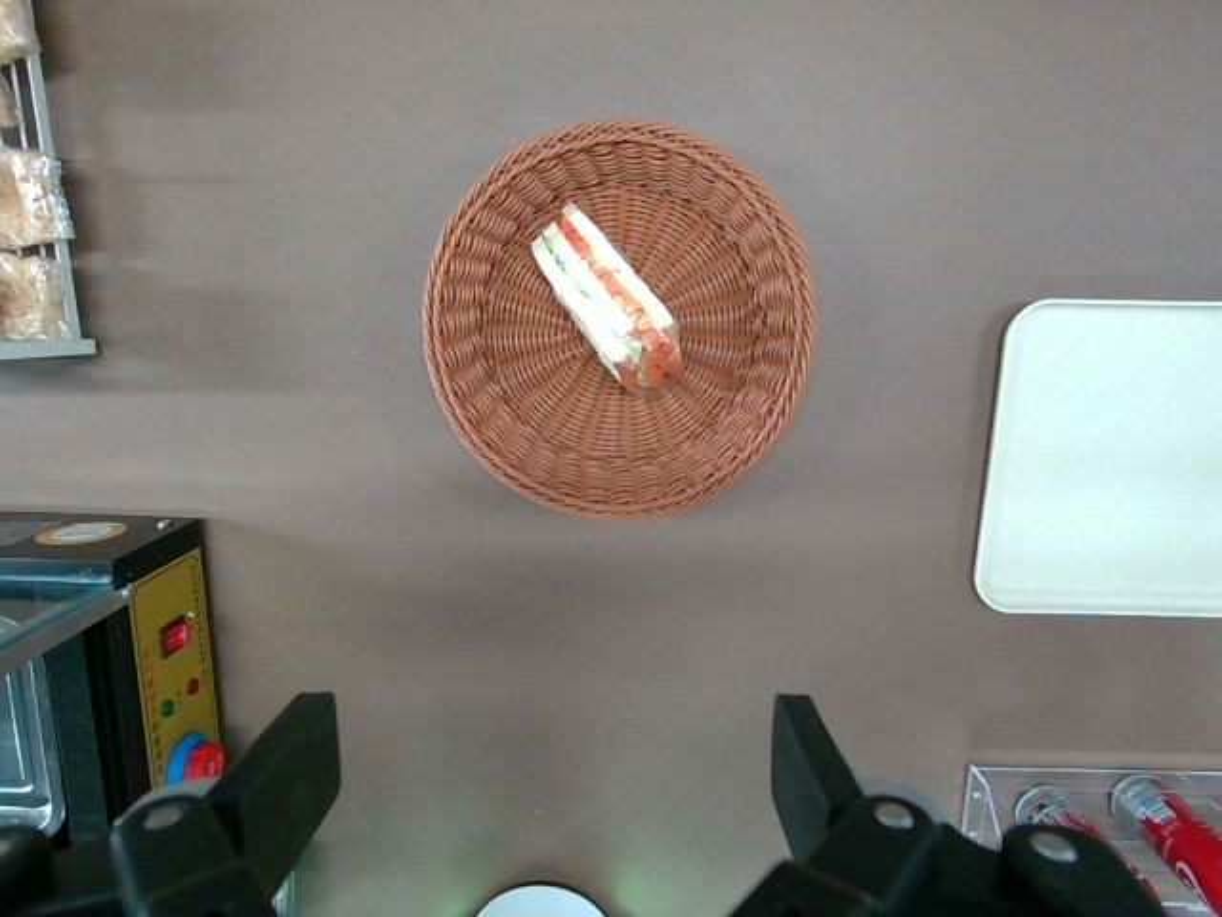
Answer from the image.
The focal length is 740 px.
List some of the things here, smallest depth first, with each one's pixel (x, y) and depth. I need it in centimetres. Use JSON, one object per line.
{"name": "wrapped bread", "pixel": [629, 327], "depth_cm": 48.5}
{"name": "black yellow toaster machine", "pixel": [109, 694], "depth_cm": 54.3}
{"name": "gray metal rack", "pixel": [18, 348], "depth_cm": 56.4}
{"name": "wrapped bread", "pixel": [31, 289], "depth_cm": 57.7}
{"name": "round wicker basket", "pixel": [512, 375], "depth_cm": 60.2}
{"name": "white rectangular tray", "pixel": [1104, 484], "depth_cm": 62.0}
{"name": "red soda can", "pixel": [1156, 814], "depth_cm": 62.7}

